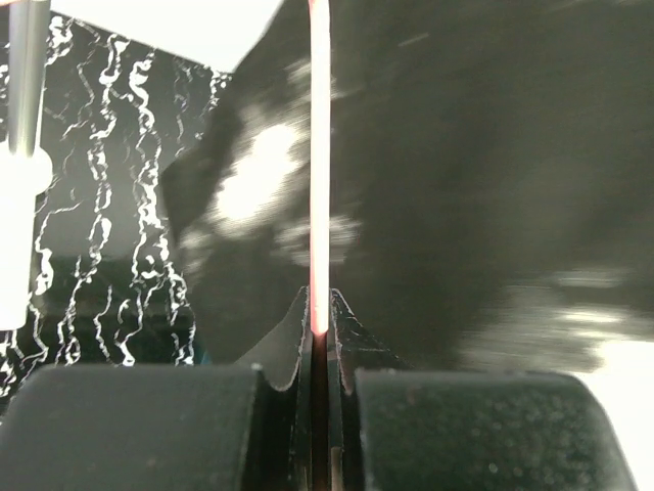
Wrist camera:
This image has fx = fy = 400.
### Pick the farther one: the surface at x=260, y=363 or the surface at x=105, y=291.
the surface at x=105, y=291

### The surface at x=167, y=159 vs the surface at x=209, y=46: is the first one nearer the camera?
yes

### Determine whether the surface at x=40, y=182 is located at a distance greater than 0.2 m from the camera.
yes

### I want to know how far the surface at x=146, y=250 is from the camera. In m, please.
about 0.505 m

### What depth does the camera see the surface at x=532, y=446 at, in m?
about 0.030 m

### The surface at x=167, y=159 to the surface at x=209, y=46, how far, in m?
about 0.229 m

